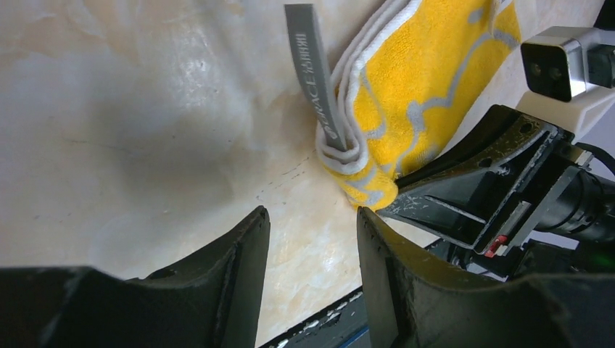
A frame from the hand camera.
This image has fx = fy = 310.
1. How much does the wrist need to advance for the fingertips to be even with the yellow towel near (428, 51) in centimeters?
10.8
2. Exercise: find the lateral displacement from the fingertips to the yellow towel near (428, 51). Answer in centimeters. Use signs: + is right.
+7.4
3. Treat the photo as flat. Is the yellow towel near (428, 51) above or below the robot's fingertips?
above
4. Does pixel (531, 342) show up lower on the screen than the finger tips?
yes
